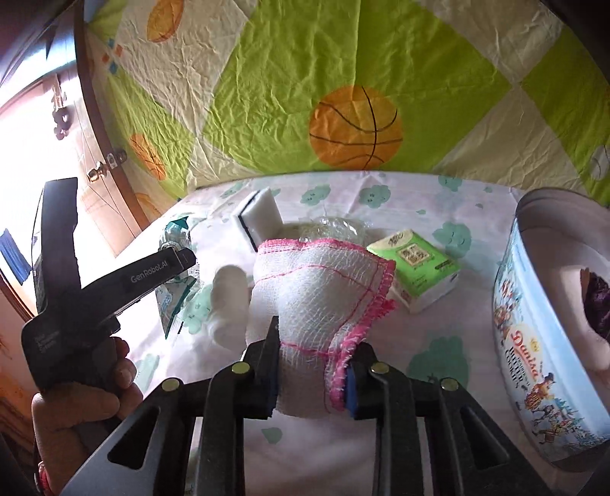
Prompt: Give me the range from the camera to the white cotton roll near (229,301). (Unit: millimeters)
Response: 162mm

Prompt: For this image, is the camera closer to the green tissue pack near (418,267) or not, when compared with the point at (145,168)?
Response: Yep

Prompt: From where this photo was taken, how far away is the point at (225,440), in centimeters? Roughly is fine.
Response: 4cm

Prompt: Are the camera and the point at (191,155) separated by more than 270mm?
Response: Yep

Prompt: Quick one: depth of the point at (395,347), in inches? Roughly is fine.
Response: 6in

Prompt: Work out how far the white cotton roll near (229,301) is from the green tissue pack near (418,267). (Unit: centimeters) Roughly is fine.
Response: 14cm

